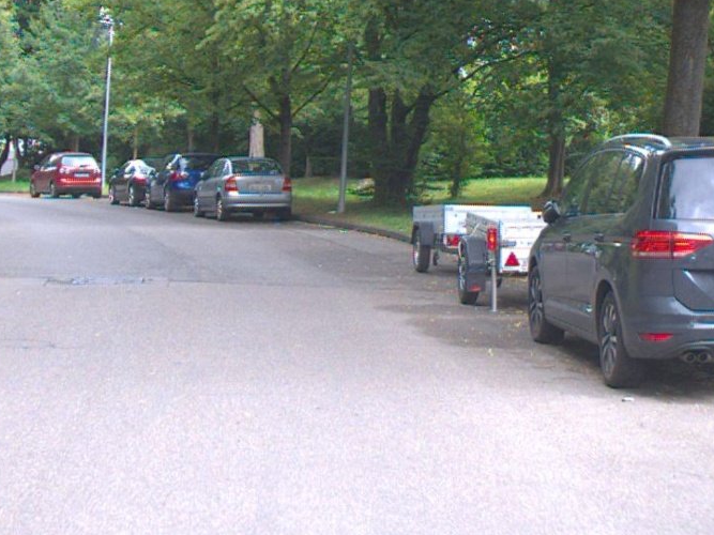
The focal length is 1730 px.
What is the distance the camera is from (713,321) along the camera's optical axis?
35.5 ft

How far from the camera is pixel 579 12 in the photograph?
1442 inches

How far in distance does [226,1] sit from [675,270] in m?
26.5

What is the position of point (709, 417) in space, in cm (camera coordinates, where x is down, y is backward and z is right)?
(85, -1026, 209)

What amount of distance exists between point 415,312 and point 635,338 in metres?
5.55

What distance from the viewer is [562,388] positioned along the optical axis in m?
11.3

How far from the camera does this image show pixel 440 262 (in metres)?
24.6

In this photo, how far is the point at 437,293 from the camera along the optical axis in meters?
19.0

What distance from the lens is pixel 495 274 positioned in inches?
671

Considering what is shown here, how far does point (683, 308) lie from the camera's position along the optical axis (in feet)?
35.7

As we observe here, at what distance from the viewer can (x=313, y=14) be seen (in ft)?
116

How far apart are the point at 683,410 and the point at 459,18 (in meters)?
26.4

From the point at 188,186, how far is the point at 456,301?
28.1 metres

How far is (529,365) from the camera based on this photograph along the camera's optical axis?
1256 cm

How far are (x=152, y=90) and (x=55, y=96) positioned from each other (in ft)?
54.3

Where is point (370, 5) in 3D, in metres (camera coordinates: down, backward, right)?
(-5.17, -35.54, 0.29)

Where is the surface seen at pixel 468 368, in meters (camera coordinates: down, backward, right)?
(0.68, -12.32, 0.79)
